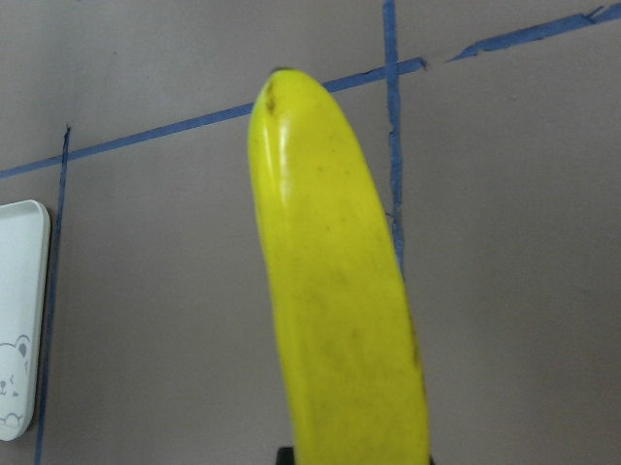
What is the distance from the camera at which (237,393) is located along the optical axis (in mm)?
363

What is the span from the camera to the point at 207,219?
0.405 metres

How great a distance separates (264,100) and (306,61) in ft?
0.861

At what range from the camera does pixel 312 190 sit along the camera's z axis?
12.3 cm

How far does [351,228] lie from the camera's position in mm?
121

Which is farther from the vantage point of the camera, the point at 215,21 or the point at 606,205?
the point at 215,21

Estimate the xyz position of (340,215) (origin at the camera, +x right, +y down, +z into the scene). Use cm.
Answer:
(0.8, -0.4, 12.1)

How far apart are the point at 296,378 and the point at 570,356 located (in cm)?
21.2

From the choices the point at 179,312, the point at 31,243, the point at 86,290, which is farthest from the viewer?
the point at 31,243

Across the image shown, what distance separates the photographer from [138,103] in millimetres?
475

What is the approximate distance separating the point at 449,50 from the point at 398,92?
0.044 metres

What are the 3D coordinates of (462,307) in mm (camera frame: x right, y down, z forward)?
(97, 49, 289)

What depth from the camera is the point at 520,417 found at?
264 mm

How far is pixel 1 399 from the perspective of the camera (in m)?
0.518

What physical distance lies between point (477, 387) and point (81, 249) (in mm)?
418

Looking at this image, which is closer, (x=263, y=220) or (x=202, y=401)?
(x=263, y=220)

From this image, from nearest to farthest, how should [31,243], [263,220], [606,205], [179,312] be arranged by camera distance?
[263,220] < [606,205] < [179,312] < [31,243]

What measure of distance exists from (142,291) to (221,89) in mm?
207

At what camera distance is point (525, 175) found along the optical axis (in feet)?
0.924

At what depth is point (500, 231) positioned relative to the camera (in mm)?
284

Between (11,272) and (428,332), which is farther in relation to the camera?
(11,272)

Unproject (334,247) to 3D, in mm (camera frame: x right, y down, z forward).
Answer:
(6, 4, 118)

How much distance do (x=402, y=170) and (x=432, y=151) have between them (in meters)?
0.024
